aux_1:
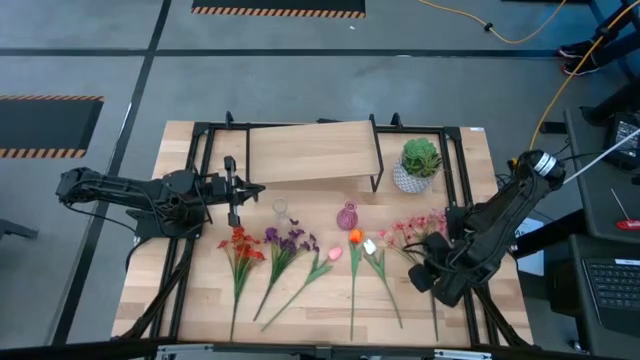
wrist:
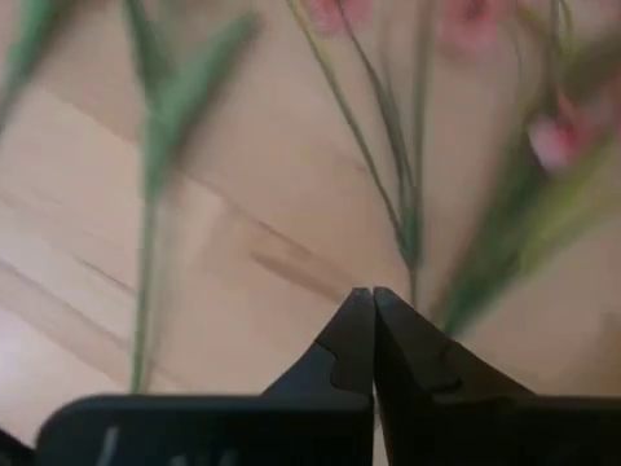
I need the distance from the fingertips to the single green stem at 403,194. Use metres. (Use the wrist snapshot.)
0.09 m

